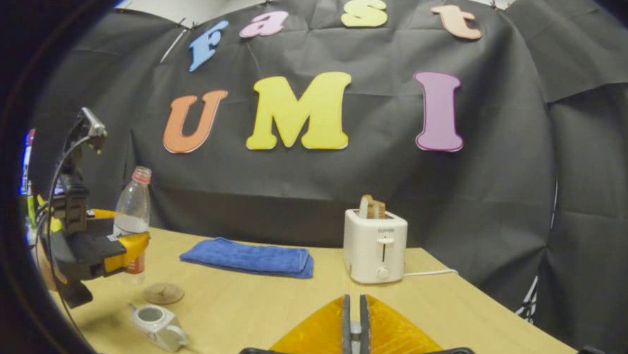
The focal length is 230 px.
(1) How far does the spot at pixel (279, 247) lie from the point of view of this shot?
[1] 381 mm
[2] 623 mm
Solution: [2]
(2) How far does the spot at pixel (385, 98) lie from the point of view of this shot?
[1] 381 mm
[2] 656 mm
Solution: [2]
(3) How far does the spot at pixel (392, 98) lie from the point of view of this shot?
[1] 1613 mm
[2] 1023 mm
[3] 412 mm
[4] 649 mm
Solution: [4]
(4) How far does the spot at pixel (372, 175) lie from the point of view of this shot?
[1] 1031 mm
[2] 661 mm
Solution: [2]
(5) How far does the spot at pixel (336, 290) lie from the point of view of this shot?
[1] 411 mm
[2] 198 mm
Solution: [1]
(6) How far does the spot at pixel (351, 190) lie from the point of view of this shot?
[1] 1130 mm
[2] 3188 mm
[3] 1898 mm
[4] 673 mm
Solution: [4]
